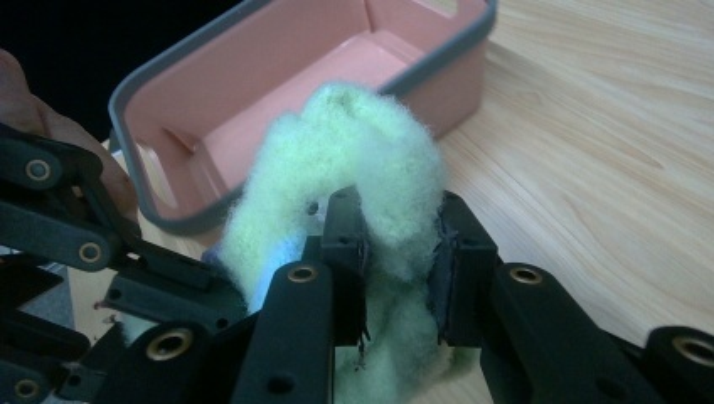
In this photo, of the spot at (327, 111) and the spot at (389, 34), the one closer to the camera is the spot at (327, 111).
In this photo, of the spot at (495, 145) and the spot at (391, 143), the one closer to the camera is the spot at (391, 143).
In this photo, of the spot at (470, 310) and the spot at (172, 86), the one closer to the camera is the spot at (470, 310).
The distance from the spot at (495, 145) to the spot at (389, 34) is 17.9 centimeters.
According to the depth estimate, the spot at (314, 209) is 9.0 centimeters from the camera.
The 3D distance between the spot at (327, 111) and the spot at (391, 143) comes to 1.7 centimeters.
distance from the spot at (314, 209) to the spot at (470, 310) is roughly 4.2 centimeters
